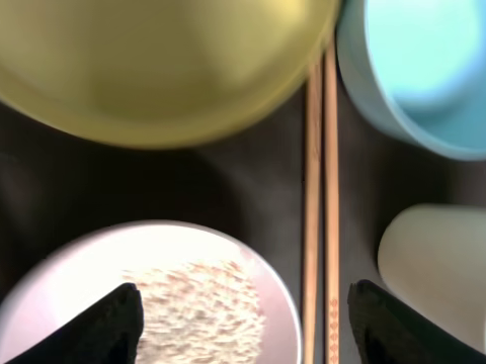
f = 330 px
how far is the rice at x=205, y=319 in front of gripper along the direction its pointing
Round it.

5 cm

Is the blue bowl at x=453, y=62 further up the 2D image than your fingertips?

yes

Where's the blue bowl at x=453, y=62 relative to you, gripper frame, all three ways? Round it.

12 cm right; 5 cm up; 13 cm forward

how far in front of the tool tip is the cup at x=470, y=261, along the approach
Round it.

3 cm

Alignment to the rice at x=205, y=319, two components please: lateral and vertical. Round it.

2 cm left; 6 cm down

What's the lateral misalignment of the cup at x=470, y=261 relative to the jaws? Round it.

9 cm right

